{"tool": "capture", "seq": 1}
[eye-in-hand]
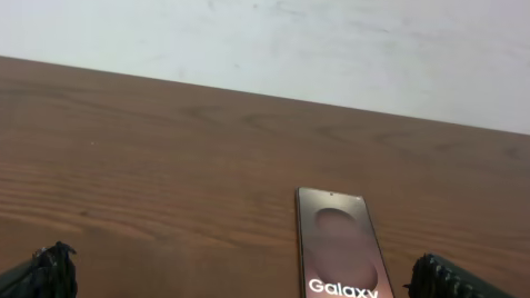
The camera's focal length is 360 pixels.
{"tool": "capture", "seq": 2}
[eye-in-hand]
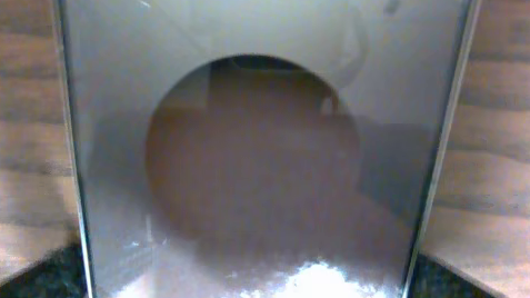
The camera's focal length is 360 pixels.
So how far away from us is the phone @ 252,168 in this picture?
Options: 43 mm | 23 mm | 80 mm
80 mm
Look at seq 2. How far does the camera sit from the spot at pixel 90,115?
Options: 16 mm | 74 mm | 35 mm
74 mm
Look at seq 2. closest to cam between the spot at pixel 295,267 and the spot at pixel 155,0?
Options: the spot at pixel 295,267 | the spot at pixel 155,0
the spot at pixel 155,0
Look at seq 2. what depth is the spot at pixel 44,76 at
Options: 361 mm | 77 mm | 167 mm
77 mm
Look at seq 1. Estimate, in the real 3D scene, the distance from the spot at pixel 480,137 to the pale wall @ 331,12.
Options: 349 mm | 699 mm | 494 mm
349 mm
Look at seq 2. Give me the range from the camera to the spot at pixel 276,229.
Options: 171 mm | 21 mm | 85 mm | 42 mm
85 mm
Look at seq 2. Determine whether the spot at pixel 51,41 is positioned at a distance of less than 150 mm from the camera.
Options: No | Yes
Yes
